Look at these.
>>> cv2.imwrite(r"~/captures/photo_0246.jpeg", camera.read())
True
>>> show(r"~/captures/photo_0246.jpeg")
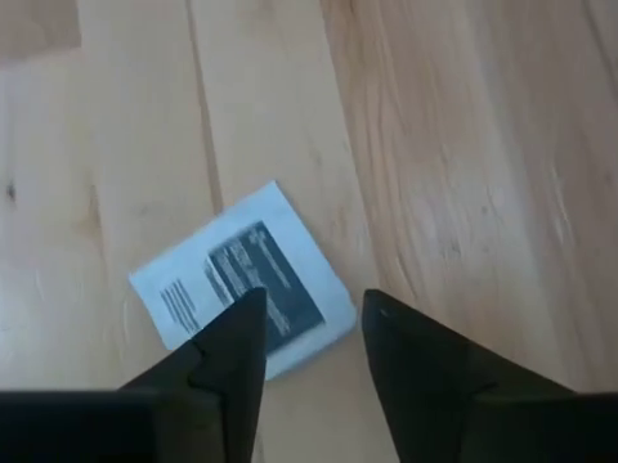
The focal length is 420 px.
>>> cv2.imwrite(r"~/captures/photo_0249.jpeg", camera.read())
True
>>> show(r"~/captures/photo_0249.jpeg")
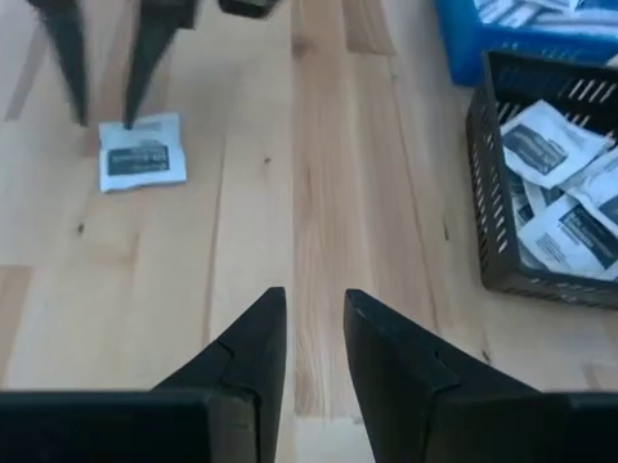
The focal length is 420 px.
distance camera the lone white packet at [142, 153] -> About 25.1 cm
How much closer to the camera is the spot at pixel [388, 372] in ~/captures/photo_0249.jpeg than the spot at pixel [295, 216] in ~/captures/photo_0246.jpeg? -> 5.1 cm
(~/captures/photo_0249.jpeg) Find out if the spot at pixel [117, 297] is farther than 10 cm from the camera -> Yes
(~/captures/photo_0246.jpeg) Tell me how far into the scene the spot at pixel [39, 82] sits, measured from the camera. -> About 14.4 cm
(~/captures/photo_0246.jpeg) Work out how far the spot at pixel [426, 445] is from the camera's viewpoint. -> About 7.3 cm
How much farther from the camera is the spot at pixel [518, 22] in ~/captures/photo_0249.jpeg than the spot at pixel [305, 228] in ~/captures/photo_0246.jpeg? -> 17.0 cm
